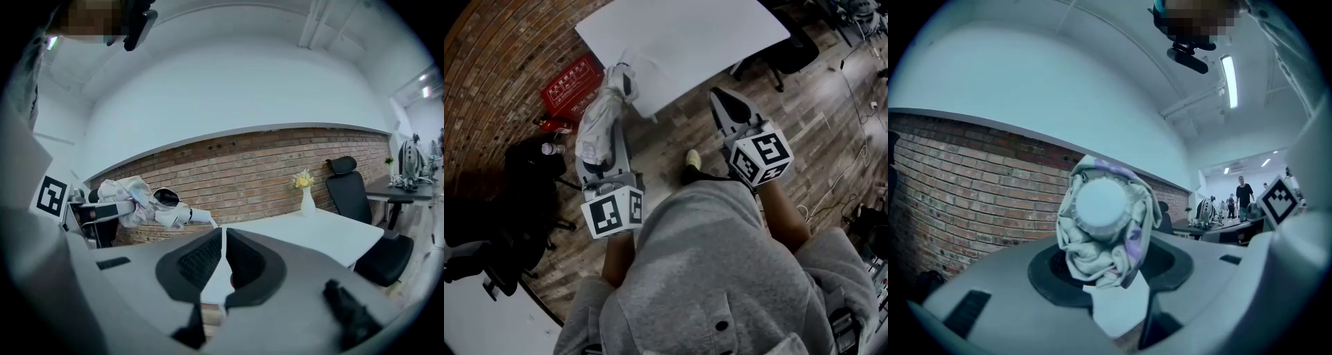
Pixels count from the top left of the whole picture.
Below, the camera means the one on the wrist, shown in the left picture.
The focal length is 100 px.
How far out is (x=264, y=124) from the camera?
2.200 feet

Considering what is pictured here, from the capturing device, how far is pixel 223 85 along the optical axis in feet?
2.365

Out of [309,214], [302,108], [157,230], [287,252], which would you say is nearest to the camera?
[287,252]

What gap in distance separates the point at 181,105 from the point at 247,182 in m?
0.839

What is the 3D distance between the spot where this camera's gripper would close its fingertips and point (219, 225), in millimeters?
774

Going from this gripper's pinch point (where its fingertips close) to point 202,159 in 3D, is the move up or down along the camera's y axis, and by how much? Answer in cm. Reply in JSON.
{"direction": "up", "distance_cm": 20.5}

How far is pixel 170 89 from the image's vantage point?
0.766 m

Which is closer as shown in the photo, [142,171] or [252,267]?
[252,267]

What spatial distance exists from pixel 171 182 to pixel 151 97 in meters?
0.895

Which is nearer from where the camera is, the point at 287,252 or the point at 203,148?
the point at 287,252

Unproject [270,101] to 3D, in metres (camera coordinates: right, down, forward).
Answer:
(0.366, -0.594, 0.674)

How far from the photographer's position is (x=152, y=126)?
0.763 meters

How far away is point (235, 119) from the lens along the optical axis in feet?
2.279

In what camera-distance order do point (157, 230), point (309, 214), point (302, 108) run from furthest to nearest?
point (157, 230) → point (302, 108) → point (309, 214)

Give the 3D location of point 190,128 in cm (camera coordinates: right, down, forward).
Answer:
(-24.7, -36.8, 72.6)

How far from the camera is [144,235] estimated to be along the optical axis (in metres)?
0.893

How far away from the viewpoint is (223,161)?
0.830 meters

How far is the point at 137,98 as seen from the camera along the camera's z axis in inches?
31.23

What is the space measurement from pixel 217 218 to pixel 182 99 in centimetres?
105.3

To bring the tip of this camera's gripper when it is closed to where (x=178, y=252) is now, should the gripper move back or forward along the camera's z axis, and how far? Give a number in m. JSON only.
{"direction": "back", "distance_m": 0.048}

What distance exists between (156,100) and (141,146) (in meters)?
0.466

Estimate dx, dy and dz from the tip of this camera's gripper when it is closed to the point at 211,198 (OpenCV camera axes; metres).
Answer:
(-0.084, 0.111, 0.719)

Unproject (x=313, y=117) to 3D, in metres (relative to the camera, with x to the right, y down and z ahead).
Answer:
(0.731, -0.489, 0.627)

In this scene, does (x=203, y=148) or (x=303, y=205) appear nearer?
(x=303, y=205)

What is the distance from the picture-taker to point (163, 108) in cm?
76.2

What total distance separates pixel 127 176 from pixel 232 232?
1.403 metres

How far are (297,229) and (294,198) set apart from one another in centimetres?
32.3
